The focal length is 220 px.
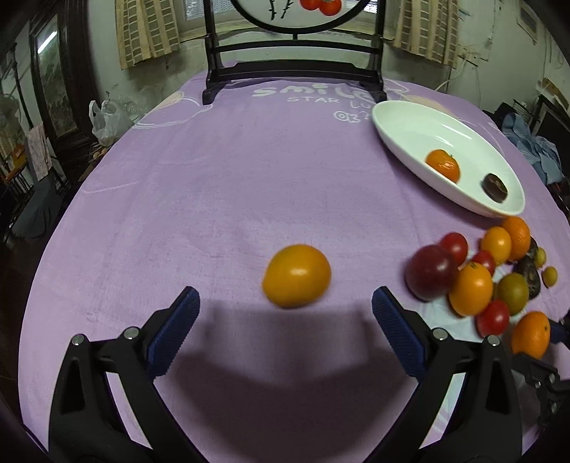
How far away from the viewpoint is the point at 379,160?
223 mm

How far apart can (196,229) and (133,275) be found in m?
0.066

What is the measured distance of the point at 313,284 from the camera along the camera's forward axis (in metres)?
0.118

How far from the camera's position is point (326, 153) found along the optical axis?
8.97 inches

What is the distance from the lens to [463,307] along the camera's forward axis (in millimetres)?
105

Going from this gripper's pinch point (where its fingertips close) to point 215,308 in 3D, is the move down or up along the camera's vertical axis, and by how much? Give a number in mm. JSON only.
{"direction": "down", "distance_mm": 19}

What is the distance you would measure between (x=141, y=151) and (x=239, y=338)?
26.4 cm

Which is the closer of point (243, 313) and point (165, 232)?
point (243, 313)

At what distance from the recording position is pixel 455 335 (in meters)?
0.109

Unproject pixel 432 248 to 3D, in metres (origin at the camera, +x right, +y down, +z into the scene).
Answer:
(0.099, 0.015, 0.123)

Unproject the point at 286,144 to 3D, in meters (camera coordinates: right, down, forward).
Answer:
(0.002, -0.094, 0.239)

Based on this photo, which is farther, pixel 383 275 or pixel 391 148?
pixel 391 148

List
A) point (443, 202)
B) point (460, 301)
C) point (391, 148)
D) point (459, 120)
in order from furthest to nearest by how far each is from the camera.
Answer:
point (459, 120), point (391, 148), point (443, 202), point (460, 301)

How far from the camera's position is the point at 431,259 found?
117 millimetres

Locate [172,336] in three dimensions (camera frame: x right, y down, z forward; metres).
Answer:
(-0.047, 0.046, 0.075)

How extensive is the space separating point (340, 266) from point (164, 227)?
146 millimetres

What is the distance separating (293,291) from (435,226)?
14.9 cm

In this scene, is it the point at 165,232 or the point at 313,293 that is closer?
the point at 313,293

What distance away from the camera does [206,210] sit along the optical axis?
179 mm

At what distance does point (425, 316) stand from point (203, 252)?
169 mm

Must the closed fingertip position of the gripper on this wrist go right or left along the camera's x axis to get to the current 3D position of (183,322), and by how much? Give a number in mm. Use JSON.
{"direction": "left", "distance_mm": 47}

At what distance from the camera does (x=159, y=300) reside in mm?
131

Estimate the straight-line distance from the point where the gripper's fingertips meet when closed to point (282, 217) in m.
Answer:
0.061

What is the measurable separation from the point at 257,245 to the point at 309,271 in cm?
5.4

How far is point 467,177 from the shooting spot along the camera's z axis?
0.211 meters

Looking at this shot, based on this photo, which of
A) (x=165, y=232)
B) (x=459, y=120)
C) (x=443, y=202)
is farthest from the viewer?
(x=459, y=120)

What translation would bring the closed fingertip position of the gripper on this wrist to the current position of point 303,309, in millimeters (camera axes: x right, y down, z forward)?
(12, 18, 1)
